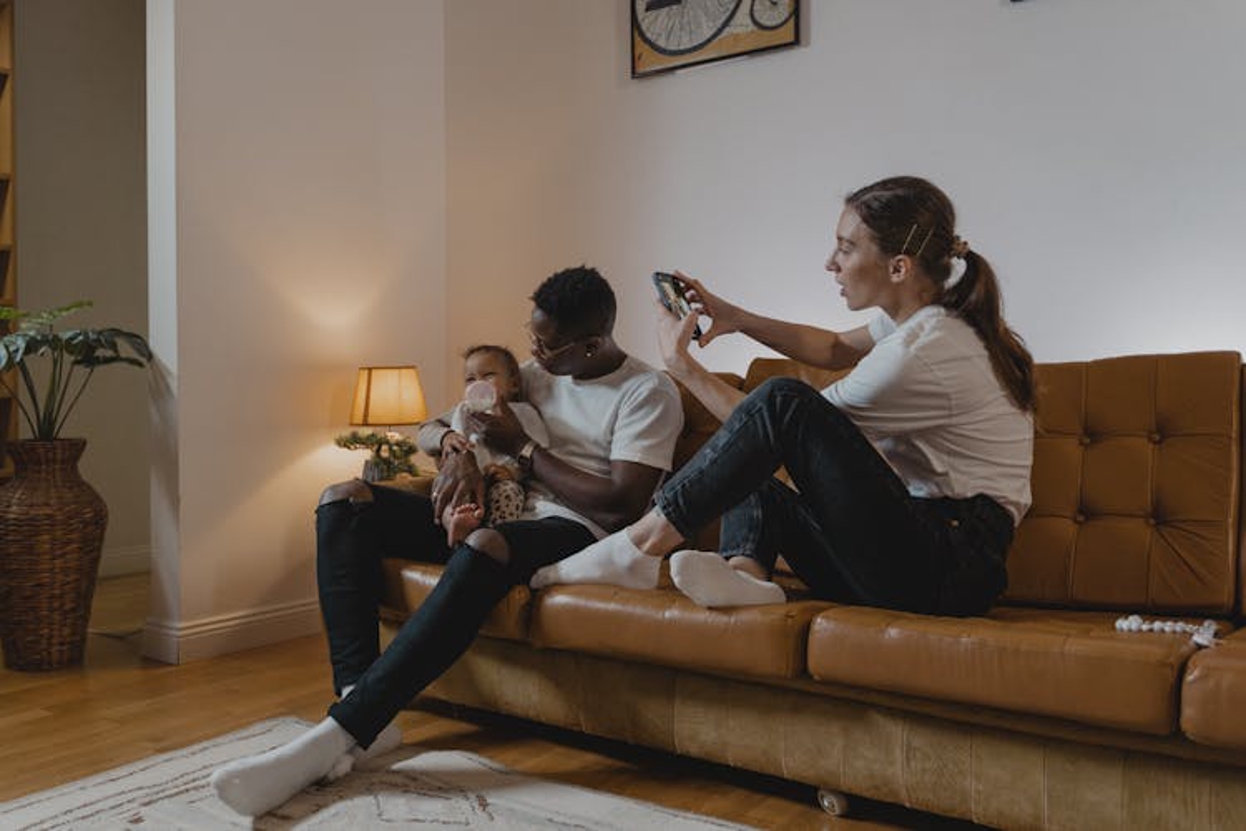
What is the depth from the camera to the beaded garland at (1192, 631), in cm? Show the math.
Edges: (1114, 626), (1220, 633)
Actual span parallel to the image plane: about 17.2 cm
Span in pixels = sqrt((1220 - 1114)^2 + (633 - 626)^2) = 106 px
Focal length: about 1100 px
Depth = focal length * actual span / span in pixels = 1100 * 17.2 / 106 = 178.5 cm
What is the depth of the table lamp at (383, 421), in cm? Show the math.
Edges: (381, 366), (381, 481)
Actual span parallel to the image plane: about 35.7 cm
Span in pixels = 481 - 366 = 115 px
Depth = focal length * actual span / span in pixels = 1100 * 35.7 / 115 = 341.5 cm
